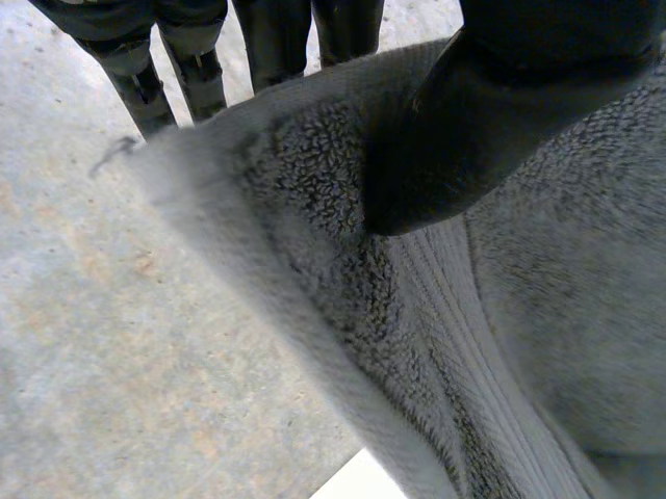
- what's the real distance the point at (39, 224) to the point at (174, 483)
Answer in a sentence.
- They're about 38.6 centimeters apart.
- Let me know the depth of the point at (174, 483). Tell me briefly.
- Roughly 52.9 centimeters from the viewpoint.
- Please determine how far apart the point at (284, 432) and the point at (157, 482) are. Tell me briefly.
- Straight line: 17.3 centimeters.
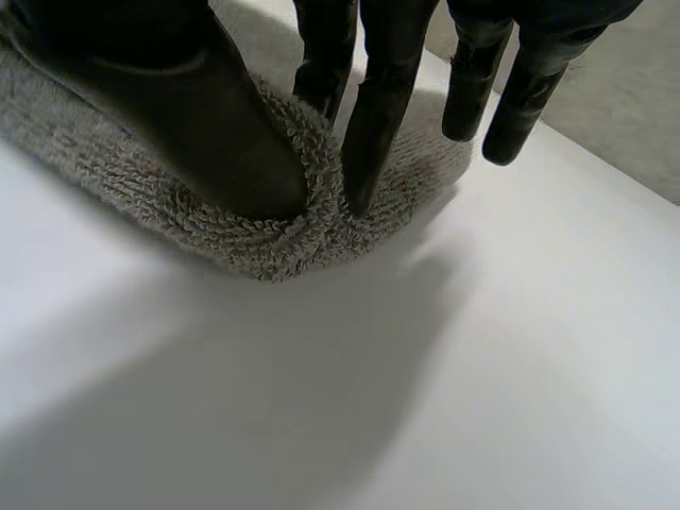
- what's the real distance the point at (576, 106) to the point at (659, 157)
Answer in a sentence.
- They're about 12.7 centimeters apart.
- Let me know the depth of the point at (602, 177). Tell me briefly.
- Roughly 51.2 centimeters from the viewpoint.
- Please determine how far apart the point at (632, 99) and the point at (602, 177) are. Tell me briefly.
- Straight line: 13.6 centimeters.
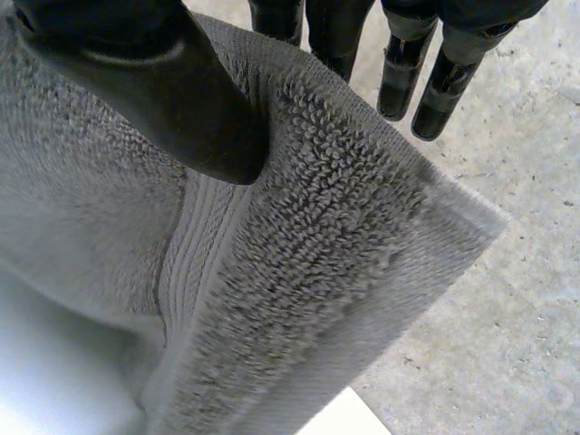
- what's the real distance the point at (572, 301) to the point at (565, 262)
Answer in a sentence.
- They're about 5.5 centimeters apart.
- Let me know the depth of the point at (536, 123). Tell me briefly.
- Roughly 53.3 centimeters from the viewpoint.
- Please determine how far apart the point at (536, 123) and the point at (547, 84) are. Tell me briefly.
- Straight line: 6.0 centimeters.
